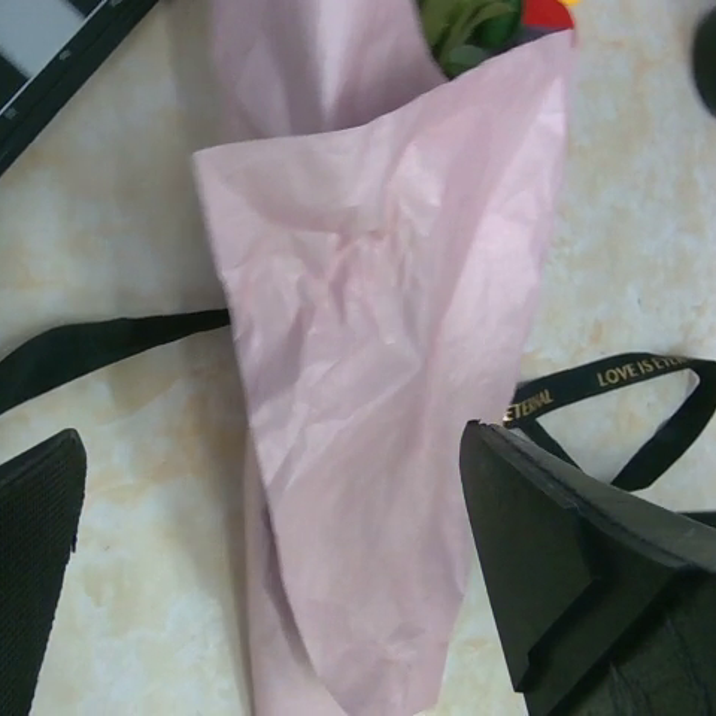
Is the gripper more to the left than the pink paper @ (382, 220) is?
Yep
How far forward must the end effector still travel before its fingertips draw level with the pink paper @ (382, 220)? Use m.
Roughly 0.12 m
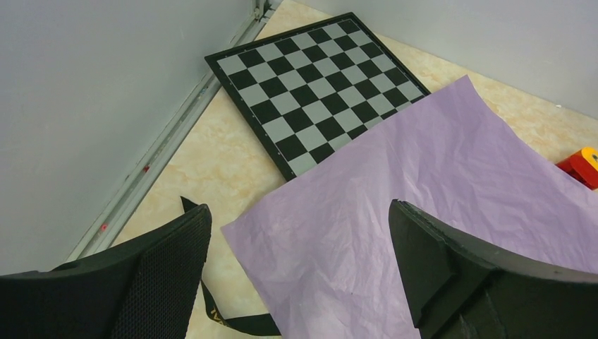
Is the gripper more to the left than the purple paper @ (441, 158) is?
Yep
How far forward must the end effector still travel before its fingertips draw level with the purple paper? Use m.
Roughly 0.24 m
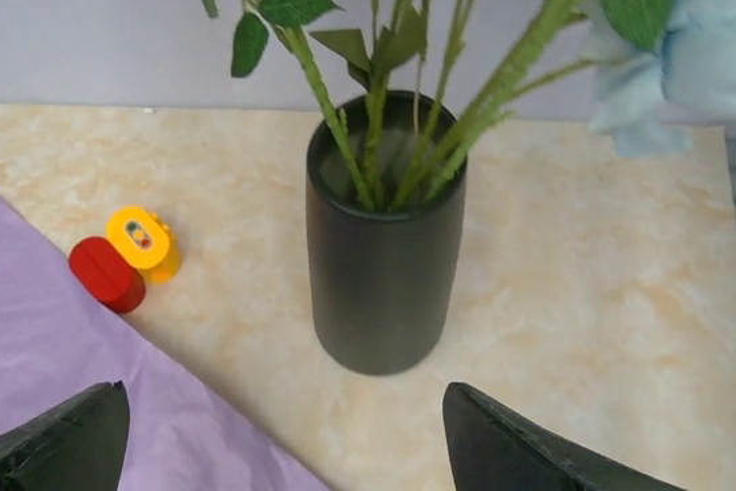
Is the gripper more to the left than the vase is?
Yep
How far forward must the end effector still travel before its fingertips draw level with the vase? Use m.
Roughly 0.11 m
